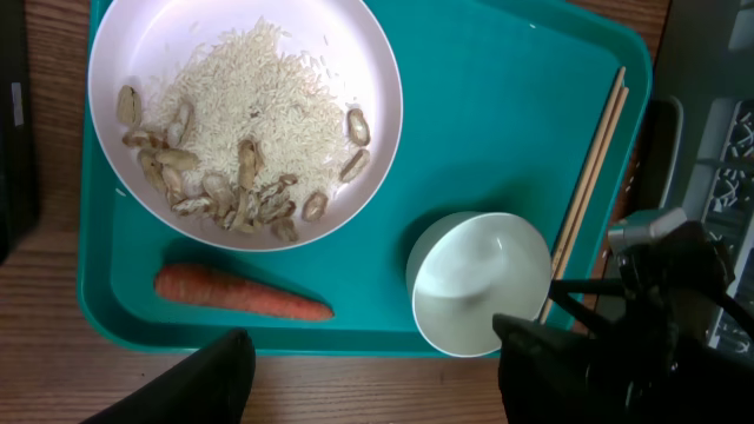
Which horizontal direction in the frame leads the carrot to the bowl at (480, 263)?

Right

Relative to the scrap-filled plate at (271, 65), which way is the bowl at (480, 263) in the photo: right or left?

Right

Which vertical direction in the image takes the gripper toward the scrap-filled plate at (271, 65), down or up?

Up

